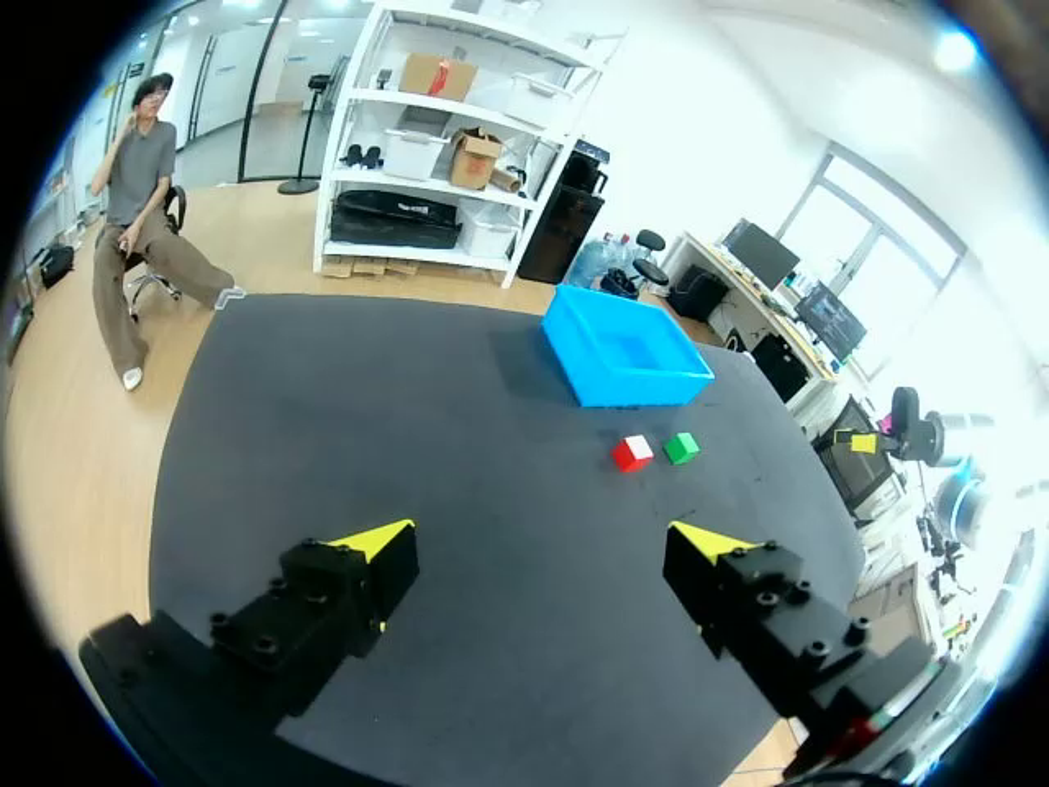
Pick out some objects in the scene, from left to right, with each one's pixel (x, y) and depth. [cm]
- cardboard box: [333, 266], 143.1 cm
- white metal shelf: [340, 172], 108.5 cm
- black case: [372, 217], 138.1 cm
- white metal shelf: [454, 256], 169.1 cm
- cardboard box: [476, 153], 124.6 cm
- water bottle: [594, 258], 214.1 cm
- blue plastic bin: [613, 351], 52.9 cm
- red cube: [633, 453], 36.1 cm
- green cube: [682, 448], 40.9 cm
- wooden desk: [685, 250], 254.0 cm
- black computer tower: [697, 292], 267.0 cm
- computer monitor: [754, 248], 217.8 cm
- black computer tower: [776, 359], 217.8 cm

